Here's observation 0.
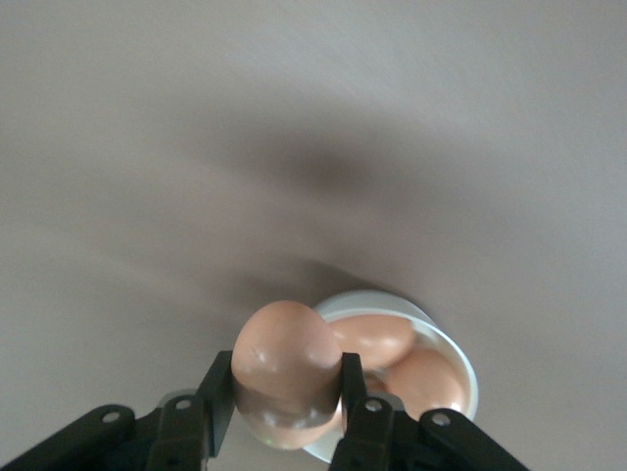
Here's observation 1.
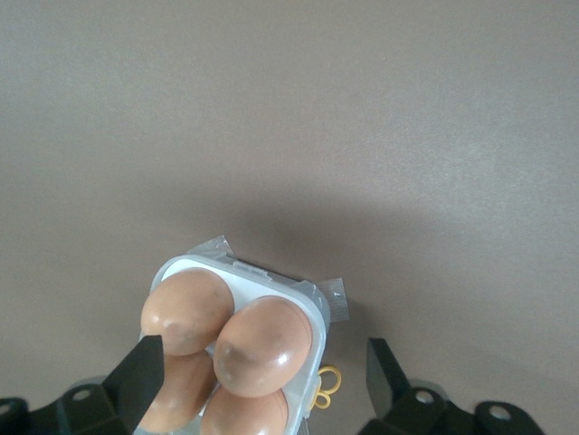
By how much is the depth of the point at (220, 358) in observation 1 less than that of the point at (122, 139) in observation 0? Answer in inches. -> 2.6 in
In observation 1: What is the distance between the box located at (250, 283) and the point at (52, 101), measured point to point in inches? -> 8.1 in
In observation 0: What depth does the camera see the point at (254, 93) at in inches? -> 8.4 in
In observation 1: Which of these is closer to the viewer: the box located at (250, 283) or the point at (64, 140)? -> The box located at (250, 283)
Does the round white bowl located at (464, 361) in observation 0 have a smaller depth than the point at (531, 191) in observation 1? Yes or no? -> No
